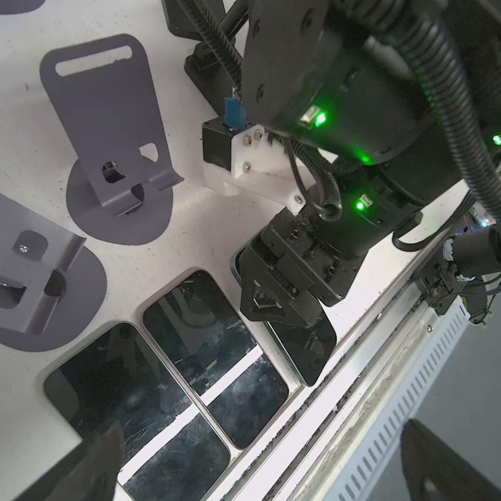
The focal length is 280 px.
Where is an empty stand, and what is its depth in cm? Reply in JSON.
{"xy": [111, 143], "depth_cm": 17.7}
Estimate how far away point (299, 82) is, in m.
0.082
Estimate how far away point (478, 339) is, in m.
0.438
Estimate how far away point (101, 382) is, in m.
0.217
